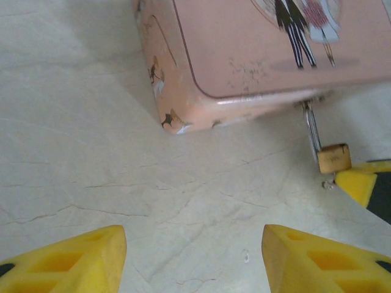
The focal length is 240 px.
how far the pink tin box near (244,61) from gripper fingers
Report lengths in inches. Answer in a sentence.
The distance from the fingertips to the pink tin box near (244,61) is 4.8 in.
